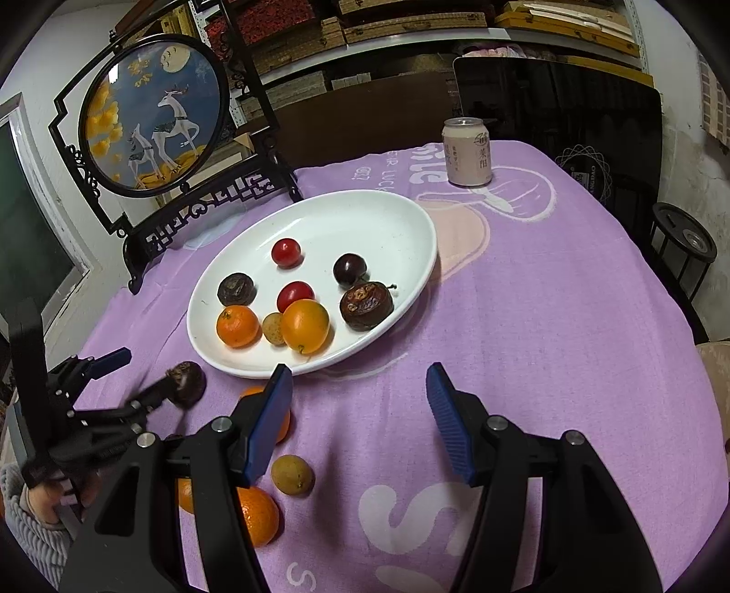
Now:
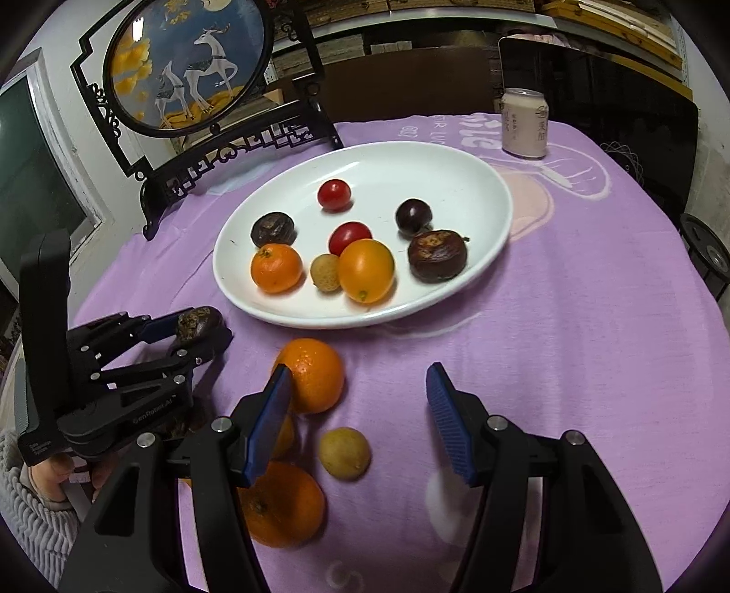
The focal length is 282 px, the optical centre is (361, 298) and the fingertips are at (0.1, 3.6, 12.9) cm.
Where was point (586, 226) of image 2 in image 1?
[523, 252]
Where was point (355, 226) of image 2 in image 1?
[298, 285]
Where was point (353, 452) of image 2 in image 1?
[294, 475]
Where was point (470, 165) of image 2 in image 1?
[406, 209]
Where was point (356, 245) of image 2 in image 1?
[294, 306]
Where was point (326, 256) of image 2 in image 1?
[274, 315]
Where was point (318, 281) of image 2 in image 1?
[269, 337]
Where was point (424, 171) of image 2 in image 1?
[367, 219]
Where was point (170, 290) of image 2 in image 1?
[157, 343]
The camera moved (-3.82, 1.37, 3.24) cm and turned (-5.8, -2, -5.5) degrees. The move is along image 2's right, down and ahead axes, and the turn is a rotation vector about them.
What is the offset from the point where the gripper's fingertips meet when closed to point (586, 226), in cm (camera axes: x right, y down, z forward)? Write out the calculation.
In image 1: (523, 252)
Lens distortion: too large to triangulate
Estimated depth ≈ 18.4 cm
Right of the camera ≈ 19.9 cm
Down from the camera ≈ -6.4 cm
Offset = (right, down, depth) - fingertips = (19.9, -6.4, 18.4) - (0.1, 3.6, 12.9) = (19.8, -10.0, 5.5) cm
Between the fingers? no
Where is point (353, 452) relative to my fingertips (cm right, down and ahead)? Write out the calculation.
In image 1: (294, 475)
Lens distortion: too large to triangulate
Estimated depth ≈ 11.3 cm
Right of the camera ≈ -0.4 cm
Down from the camera ≈ 7.0 cm
Offset = (right, down, depth) - fingertips = (-0.4, 7.0, 11.3) - (0.1, 3.6, 12.9) = (-0.5, 3.4, -1.6) cm
Between the fingers? no
